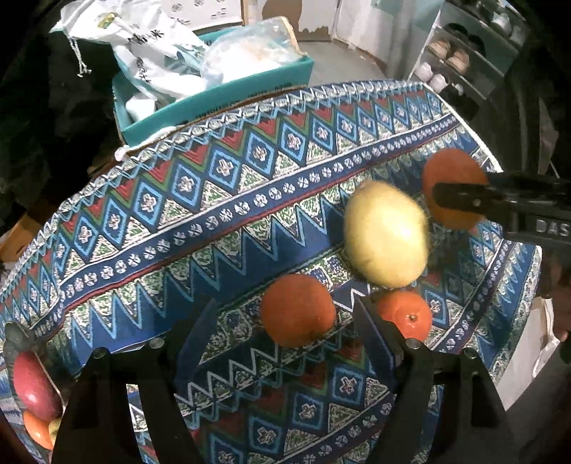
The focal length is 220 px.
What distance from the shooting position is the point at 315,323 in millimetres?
116

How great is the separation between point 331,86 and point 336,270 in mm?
223

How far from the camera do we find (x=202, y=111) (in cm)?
27.1

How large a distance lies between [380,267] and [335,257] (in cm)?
4.1

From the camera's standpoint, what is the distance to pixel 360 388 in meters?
0.13

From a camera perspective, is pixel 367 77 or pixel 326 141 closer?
pixel 326 141

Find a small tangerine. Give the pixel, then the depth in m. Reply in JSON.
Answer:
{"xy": [405, 316], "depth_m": 0.120}

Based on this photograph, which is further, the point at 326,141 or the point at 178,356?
the point at 326,141

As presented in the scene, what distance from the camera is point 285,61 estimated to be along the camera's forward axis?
0.29 m

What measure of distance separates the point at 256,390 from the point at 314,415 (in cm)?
4.9

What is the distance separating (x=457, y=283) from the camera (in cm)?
17.0

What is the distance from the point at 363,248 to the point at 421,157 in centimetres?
18.2

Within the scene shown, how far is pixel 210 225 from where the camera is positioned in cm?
16.6

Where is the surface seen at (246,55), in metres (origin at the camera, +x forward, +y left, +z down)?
(0.278, 0.067, -0.325)

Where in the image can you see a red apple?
[34,387]

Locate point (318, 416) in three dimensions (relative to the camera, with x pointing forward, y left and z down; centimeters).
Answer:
(12.3, -2.6, 13.1)

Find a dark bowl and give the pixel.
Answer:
(14,339)

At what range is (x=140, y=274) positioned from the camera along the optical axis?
139 mm

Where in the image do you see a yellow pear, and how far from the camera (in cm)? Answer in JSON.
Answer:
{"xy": [387, 234], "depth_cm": 13.7}

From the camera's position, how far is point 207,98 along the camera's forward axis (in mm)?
256

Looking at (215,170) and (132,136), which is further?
(132,136)
